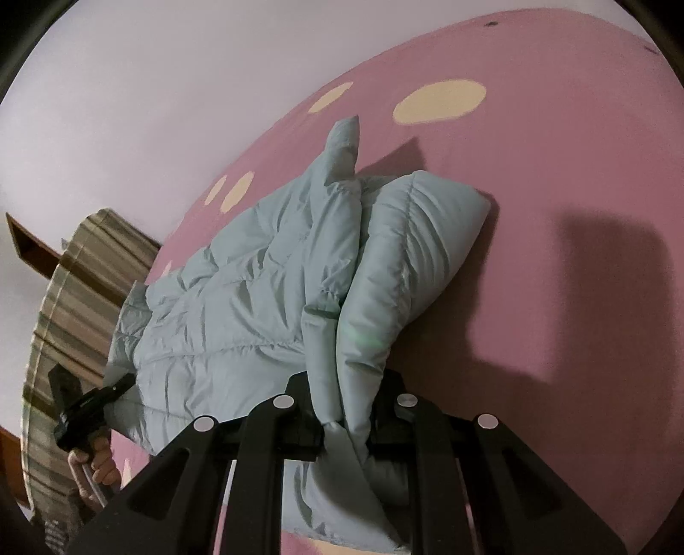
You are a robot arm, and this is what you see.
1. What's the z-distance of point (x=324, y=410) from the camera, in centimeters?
The camera is 7.6 cm from point (x=324, y=410).
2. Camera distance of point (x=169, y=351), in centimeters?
Point (x=169, y=351) sits about 23.3 cm away.
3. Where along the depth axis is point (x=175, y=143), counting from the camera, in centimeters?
I'd say 61.2 cm.
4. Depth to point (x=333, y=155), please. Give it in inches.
It's 5.7 in away.
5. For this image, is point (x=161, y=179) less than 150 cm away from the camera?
Yep.
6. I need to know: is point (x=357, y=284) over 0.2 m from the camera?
Nope.
